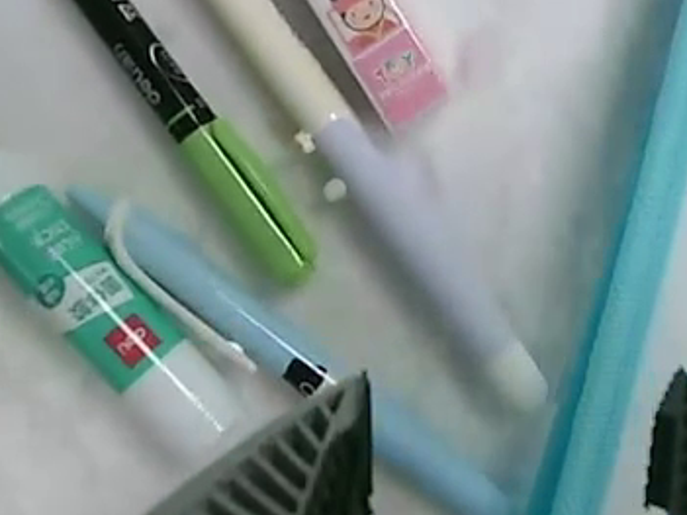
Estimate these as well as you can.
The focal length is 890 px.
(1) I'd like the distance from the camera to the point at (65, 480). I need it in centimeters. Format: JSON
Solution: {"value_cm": 20.9}
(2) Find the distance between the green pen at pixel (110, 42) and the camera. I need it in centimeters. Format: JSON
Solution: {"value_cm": 17.1}
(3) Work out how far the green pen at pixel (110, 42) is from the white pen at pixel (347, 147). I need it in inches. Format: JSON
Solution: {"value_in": 1.9}
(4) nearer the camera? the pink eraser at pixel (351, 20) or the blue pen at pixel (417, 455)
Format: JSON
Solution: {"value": "pink eraser"}
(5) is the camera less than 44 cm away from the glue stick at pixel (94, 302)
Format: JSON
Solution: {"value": true}
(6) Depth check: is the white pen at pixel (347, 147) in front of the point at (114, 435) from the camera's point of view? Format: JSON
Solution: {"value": true}
